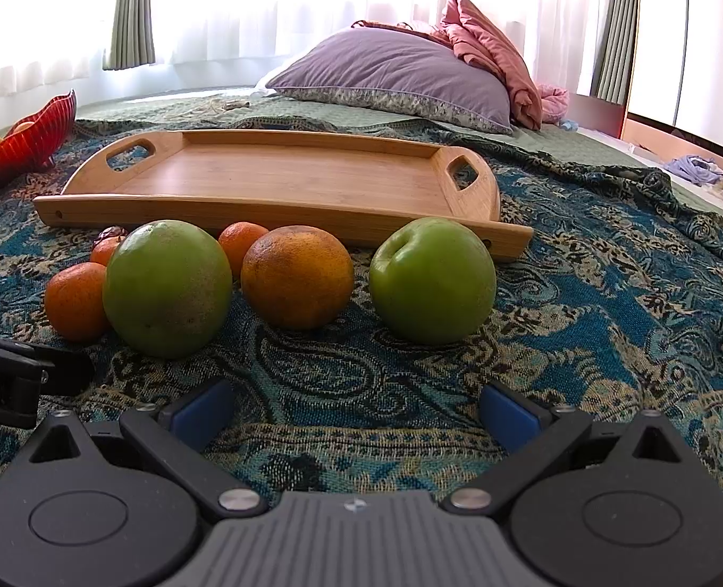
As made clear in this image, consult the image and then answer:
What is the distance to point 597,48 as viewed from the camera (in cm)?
128.6

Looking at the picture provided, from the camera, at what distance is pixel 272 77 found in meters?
1.008

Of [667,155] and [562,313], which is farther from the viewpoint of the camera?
[667,155]

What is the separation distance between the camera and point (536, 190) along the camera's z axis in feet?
1.237

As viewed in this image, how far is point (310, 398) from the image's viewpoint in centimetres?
14.2

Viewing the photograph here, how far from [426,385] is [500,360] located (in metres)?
0.040

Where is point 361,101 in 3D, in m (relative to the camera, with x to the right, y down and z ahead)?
(0.001, -0.488, 0.926)

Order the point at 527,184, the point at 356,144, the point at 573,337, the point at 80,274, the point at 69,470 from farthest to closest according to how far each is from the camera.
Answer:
1. the point at 356,144
2. the point at 527,184
3. the point at 573,337
4. the point at 80,274
5. the point at 69,470

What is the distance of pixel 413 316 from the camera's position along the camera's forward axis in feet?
0.527

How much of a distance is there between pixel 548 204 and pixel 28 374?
0.402m

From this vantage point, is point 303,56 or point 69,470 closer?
point 69,470

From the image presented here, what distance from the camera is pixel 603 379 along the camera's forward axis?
0.146 m

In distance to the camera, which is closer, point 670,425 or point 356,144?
point 670,425

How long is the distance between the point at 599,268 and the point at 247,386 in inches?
8.85

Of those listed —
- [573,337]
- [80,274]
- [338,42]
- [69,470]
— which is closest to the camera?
[69,470]

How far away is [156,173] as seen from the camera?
1.112ft

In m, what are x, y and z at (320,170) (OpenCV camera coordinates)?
(-0.039, -0.116, 0.362)

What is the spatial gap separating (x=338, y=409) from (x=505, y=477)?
0.084 m

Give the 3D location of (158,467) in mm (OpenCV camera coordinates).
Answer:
(-39, 34, 64)

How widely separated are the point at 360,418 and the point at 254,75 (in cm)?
180.2

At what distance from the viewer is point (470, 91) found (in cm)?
84.0

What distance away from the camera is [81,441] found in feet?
0.208

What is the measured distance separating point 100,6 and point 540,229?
1966mm
